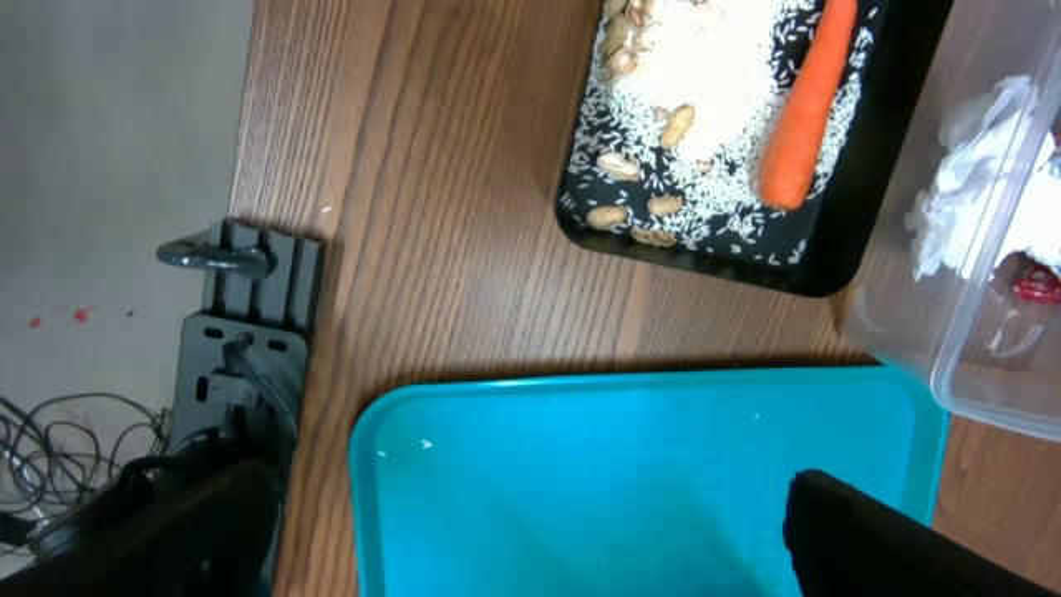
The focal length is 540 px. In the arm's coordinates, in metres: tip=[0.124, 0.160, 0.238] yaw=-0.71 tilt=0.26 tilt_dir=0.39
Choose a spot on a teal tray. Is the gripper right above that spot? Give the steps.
Teal tray: at (594, 483)
Going straight down, the gripper lands at: (484, 264)
Error right in the picture ≈ 0.076 m
Error up in the picture ≈ -0.155 m
Picture right, in the arm's axes = (cos(yaw), sin(yaw)) = (cos(-0.71), sin(-0.71)) = (0.758, -0.652)
Picture up, in the arm's axes = (-sin(yaw), cos(yaw)) = (0.652, 0.758)
Move = error right × picture right + error up × picture up = 0.076 × (0.758, -0.652) + (-0.155) × (0.652, 0.758) = (-0.043, -0.167) m
Goal = tip + move = (0.124, 0.160) + (-0.043, -0.167) = (0.081, -0.007) m
Length of the move = √((-0.043)² + (-0.167)²) = 0.172 m
Lined up (within 0.02 m)? 0.172 ≥ 0.02, so no
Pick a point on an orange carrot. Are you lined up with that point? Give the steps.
Orange carrot: at (789, 160)
Going straight down, the gripper lands at: (484, 264)
Error right in the picture ≈ 0.176 m
Error up in the picture ≈ 0.065 m
Picture right, in the arm's axes = (cos(yaw), sin(yaw)) = (cos(-0.71), sin(-0.71)) = (0.758, -0.652)
Picture up, in the arm's axes = (-sin(yaw), cos(yaw)) = (0.652, 0.758)
Move = error right × picture right + error up × picture up = 0.176 × (0.758, -0.652) + 0.065 × (0.652, 0.758) = (0.176, -0.065) m
Goal = tip + move = (0.124, 0.160) + (0.176, -0.065) = (0.300, 0.095) m
Length of the move = √(0.176² + (-0.065)²) = 0.188 m
Lined up (within 0.02 m)? 0.188 ≥ 0.02, so no
